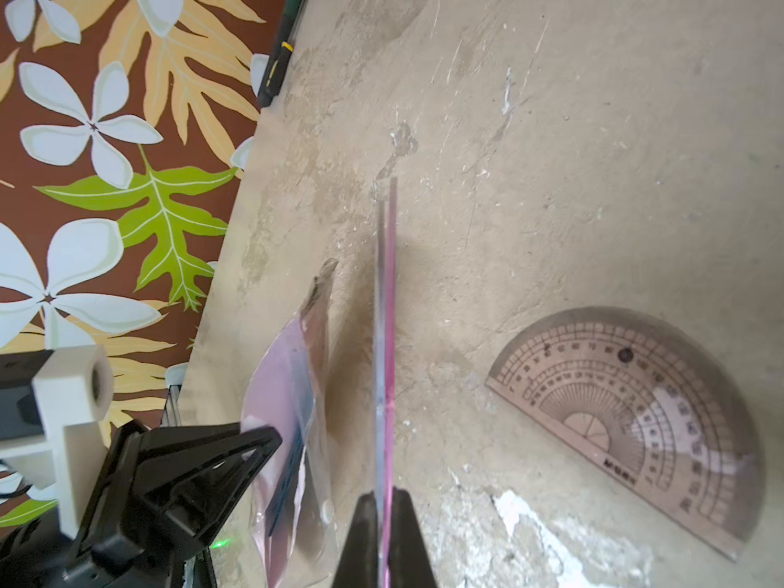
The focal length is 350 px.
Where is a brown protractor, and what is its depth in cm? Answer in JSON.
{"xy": [637, 420], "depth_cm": 13.3}
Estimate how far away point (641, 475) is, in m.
0.130
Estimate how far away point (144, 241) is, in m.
0.541
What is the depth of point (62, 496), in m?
0.179
